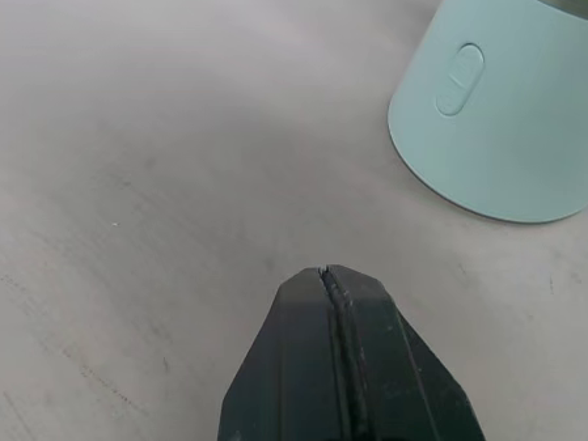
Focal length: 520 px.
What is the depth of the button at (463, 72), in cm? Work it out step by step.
True size ≈ 2.0 cm
Edge pixels: (441, 113), (478, 47)
Size in the image = √((478 − 441)² + (113 − 47)²) = 76 px
Depth = focal length × true size / size in the image = 520 × 2.0 / 76 = 13.7 cm
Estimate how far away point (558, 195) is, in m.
0.157
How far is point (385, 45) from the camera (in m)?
0.210
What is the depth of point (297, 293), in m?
0.079
